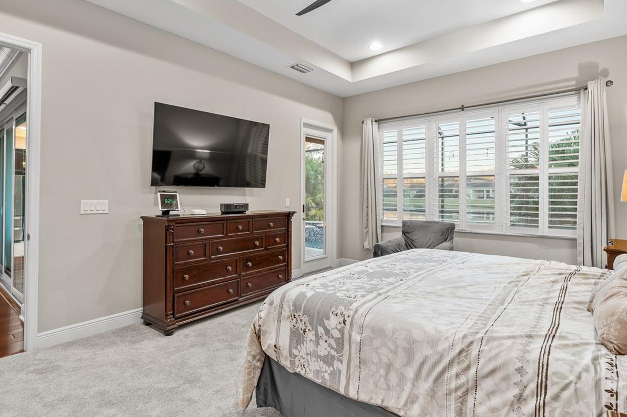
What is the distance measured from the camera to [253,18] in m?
3.66

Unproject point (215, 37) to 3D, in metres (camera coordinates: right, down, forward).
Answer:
(-1.01, -1.77, 3.65)

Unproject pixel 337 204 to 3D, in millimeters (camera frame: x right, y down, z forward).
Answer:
(394, -79, 5779)

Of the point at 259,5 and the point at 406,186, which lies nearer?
the point at 259,5

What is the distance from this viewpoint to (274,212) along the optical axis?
4069 millimetres

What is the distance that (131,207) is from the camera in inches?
132

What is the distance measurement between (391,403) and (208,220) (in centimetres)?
242

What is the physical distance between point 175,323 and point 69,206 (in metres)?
1.29

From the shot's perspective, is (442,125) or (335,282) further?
(442,125)

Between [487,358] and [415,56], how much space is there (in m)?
4.03

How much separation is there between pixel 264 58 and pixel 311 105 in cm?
124

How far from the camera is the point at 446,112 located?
15.4 feet

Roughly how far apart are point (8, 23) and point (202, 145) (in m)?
1.72

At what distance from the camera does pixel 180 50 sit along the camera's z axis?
144 inches

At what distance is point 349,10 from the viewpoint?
3.60 metres

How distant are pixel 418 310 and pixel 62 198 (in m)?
2.84

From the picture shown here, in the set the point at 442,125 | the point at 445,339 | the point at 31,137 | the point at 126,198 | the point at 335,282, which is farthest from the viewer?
the point at 442,125

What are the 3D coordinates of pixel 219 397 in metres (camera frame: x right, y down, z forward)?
(-0.55, 1.11, 2.20)

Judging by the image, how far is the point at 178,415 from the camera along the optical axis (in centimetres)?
202

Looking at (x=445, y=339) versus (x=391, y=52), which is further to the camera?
(x=391, y=52)

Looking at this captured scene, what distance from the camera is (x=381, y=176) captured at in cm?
541

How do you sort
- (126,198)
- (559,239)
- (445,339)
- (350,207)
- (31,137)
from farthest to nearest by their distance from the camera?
1. (350,207)
2. (559,239)
3. (126,198)
4. (31,137)
5. (445,339)

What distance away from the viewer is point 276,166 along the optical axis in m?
4.75
